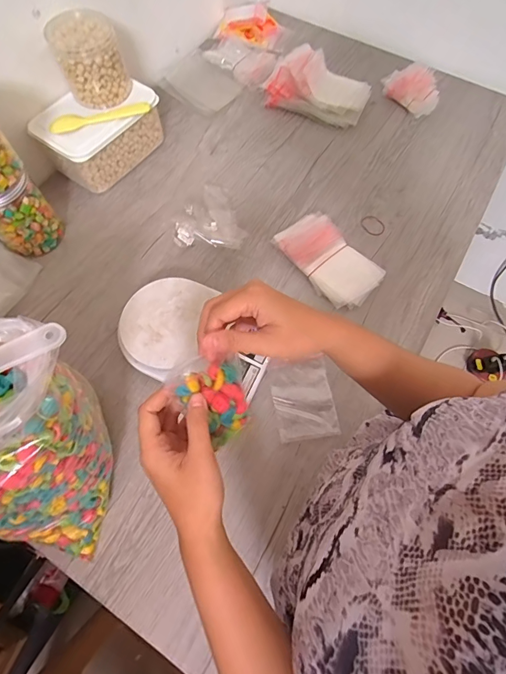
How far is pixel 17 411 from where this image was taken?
30.8cm

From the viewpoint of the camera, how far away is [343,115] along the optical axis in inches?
28.41

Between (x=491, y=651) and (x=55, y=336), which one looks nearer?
(x=491, y=651)

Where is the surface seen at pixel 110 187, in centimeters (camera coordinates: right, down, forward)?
(-25.0, -26.5, 67.6)

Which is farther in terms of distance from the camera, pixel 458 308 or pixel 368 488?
pixel 458 308

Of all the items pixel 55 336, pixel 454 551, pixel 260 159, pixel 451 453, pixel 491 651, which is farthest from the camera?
pixel 260 159

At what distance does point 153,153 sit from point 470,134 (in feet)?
2.043

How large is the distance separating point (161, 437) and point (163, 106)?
72.1 centimetres

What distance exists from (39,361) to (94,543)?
27.0 cm

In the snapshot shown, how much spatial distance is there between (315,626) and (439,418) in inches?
5.96

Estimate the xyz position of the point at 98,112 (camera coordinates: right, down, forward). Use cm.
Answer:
(-25.1, -36.9, 61.9)

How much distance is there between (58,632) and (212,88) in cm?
135.8

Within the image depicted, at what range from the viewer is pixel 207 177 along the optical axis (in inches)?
26.92

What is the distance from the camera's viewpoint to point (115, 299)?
0.605 meters

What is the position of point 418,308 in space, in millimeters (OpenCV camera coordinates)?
(263, -46, 597)

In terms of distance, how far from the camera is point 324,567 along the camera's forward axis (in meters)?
0.257

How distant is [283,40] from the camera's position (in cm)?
80.3

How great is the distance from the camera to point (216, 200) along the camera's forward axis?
0.647 metres

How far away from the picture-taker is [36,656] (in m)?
1.058

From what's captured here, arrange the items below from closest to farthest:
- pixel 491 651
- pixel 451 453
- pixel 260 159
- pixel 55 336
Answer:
1. pixel 491 651
2. pixel 451 453
3. pixel 55 336
4. pixel 260 159

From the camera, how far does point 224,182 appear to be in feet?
2.239

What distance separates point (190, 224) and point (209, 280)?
0.096m

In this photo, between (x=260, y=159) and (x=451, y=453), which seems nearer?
(x=451, y=453)
